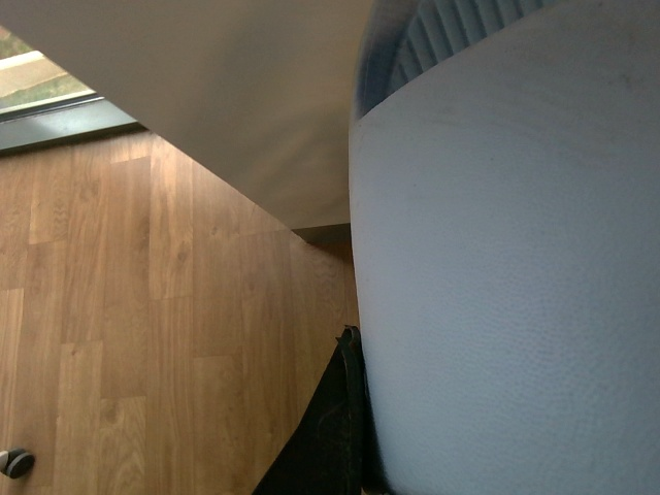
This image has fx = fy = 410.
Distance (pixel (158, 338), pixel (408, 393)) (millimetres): 859
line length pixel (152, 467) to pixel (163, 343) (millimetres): 236
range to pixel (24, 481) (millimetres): 849
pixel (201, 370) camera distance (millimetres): 804
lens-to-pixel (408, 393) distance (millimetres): 73
